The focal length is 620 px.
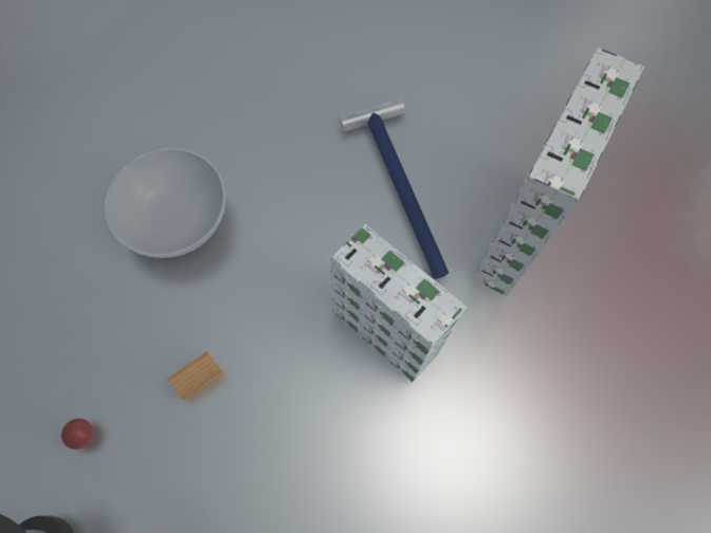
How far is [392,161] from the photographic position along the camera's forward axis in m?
1.01

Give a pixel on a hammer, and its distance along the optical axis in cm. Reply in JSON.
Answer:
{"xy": [398, 176], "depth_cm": 100.2}

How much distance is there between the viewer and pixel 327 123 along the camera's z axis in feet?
3.50

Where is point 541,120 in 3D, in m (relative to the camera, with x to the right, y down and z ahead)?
(0.316, -0.250, 1.076)

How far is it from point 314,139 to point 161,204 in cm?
28.0

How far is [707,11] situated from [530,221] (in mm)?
732

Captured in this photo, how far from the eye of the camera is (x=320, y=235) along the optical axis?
989mm

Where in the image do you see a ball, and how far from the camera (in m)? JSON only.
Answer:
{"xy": [77, 434], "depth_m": 0.827}

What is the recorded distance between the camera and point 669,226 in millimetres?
1004

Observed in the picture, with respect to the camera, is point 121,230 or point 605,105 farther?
point 121,230

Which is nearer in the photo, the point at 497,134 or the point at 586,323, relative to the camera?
the point at 586,323

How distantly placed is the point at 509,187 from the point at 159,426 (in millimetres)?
659

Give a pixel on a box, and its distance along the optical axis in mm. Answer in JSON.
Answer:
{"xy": [392, 302], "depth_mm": 719}

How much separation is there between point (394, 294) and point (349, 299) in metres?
0.11

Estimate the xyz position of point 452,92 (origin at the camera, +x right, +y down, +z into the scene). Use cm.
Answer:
(16.9, -30.4, 109.5)

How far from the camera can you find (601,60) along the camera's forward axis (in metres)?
0.73

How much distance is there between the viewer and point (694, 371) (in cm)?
91.9

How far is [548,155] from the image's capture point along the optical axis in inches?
26.93

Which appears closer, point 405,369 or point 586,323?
point 405,369

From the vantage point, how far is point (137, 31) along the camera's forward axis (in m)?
1.14
